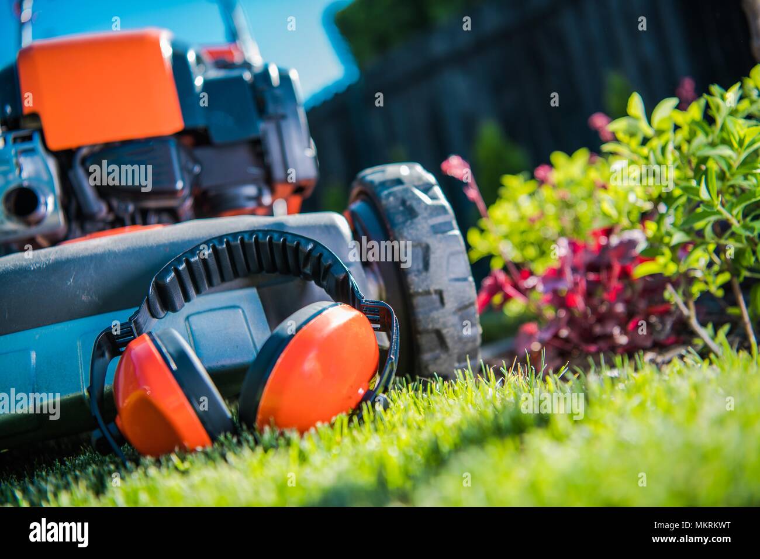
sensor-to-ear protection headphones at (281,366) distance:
59.3 centimetres
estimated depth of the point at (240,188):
97.0 centimetres
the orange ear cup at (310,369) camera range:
59.7 centimetres
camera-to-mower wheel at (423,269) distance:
75.8 centimetres
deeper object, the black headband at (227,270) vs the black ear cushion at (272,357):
the black headband
